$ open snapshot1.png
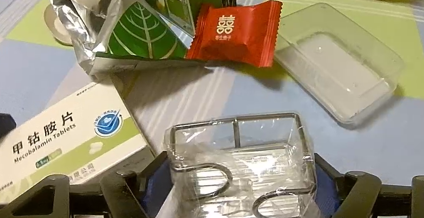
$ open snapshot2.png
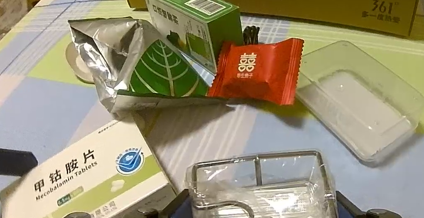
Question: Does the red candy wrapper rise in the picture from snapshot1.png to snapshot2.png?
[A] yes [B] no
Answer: B

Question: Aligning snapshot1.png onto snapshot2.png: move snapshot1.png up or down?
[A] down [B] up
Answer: A

